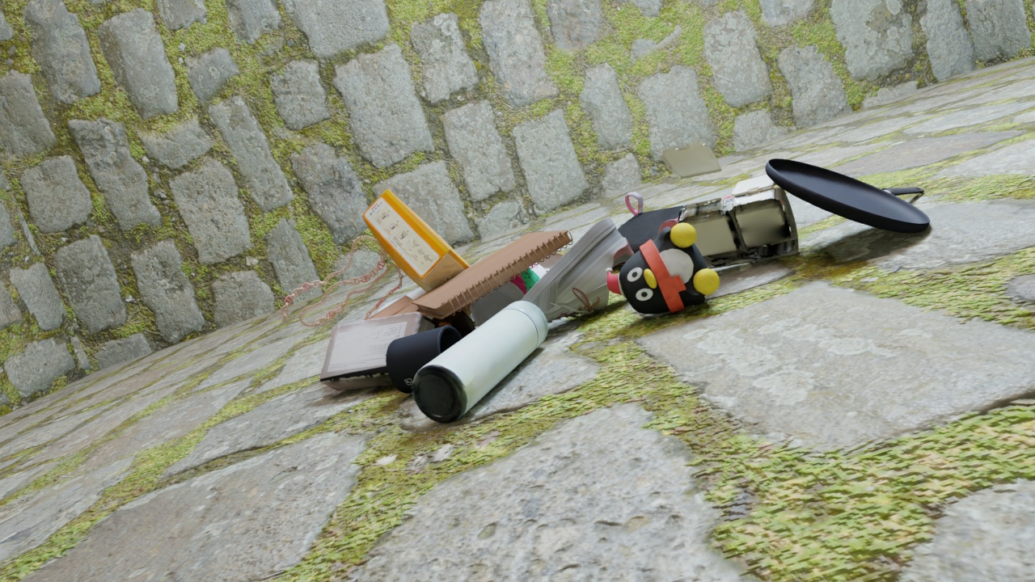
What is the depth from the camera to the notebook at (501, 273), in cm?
103.6
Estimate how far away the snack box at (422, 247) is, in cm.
119.0
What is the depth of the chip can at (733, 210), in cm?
121.5
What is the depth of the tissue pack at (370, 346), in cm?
105.5
